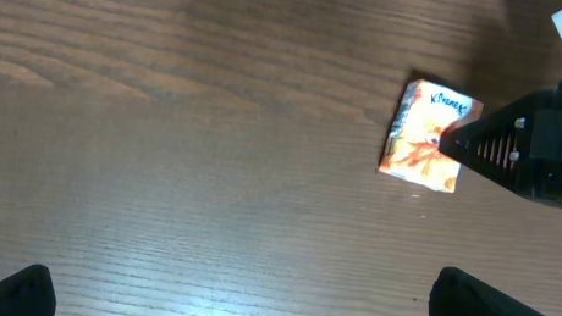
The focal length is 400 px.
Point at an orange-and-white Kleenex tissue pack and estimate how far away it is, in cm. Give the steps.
Pixel: (436, 109)
Edges: (414, 182), (447, 88)
Size in the image = √((447 − 414)² + (182 − 88)²) = 100 px
Real size ≈ 7.6 cm
Distance from the camera = focal length × real size / size in the image = 400 × 7.6 / 100 = 30.4 cm
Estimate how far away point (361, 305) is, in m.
0.312
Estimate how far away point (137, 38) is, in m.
0.305
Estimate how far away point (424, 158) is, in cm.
30.2
